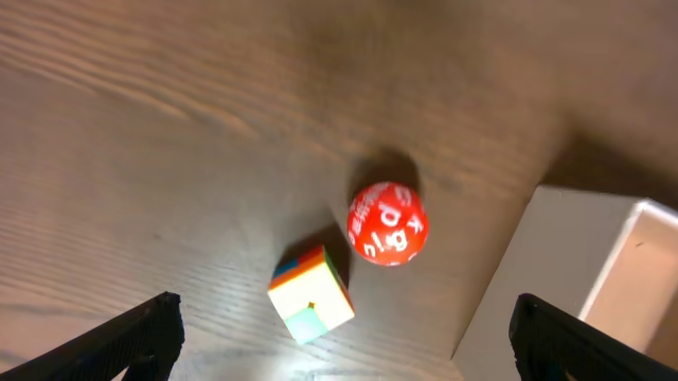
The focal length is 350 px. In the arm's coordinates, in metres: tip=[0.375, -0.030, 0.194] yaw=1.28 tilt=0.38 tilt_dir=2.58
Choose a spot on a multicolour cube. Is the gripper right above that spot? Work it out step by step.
Multicolour cube: at (310, 294)
Where the gripper would land: (314, 209)
Offset right in the image ≈ -0.004 m
Offset up in the image ≈ -0.057 m
Image right, in the arm's axes = (cos(yaw), sin(yaw)) = (cos(1.28), sin(1.28)) = (0.287, 0.958)
Image up, in the arm's axes = (-sin(yaw), cos(yaw)) = (-0.958, 0.287)
Move = offset right × image right + offset up × image up = -0.004 × (0.287, 0.958) + (-0.057) × (-0.958, 0.287) = (0.053, -0.020) m
Goal = tip + move = (0.375, -0.030) + (0.053, -0.020) = (0.428, -0.050) m
Distance to move = √(0.053² + (-0.020)²) = 0.057 m
Lined up (within 0.02 m)? 0.057 ≥ 0.02, so no
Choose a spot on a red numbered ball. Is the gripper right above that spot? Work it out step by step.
Red numbered ball: at (387, 221)
Where the gripper would land: (314, 209)
Offset right in the image ≈ 0.049 m
Offset up in the image ≈ 0.000 m
Image right, in the arm's axes = (cos(yaw), sin(yaw)) = (cos(1.28), sin(1.28)) = (0.287, 0.958)
Image up, in the arm's axes = (-sin(yaw), cos(yaw)) = (-0.958, 0.287)
Move = offset right × image right + offset up × image up = 0.049 × (0.287, 0.958) + 0.000 × (-0.958, 0.287) = (0.014, 0.047) m
Goal = tip + move = (0.375, -0.030) + (0.014, 0.047) = (0.389, 0.017) m
Distance to move = √(0.014² + 0.047²) = 0.049 m
Lined up (within 0.02 m)? 0.049 ≥ 0.02, so no
